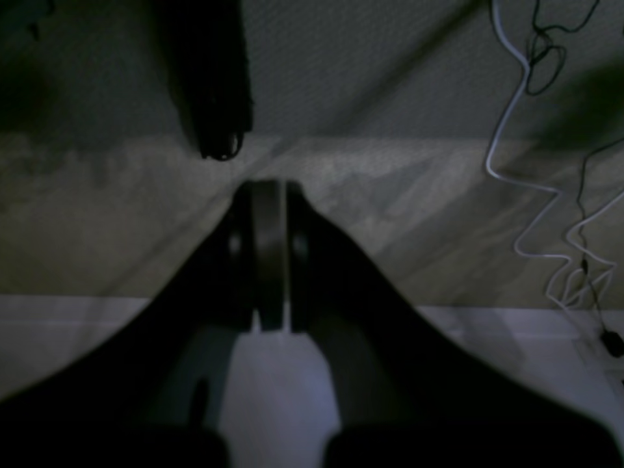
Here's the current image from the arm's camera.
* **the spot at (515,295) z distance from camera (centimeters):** 124.7
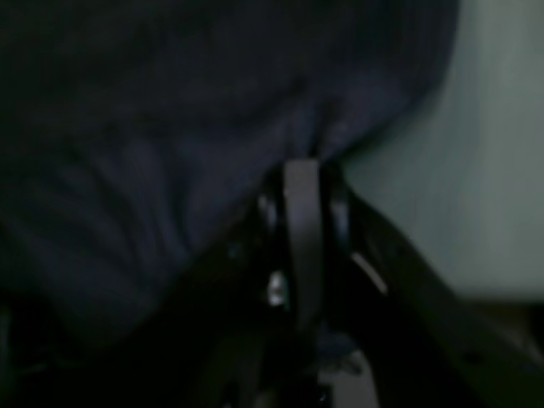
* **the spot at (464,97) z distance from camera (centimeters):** 12.4
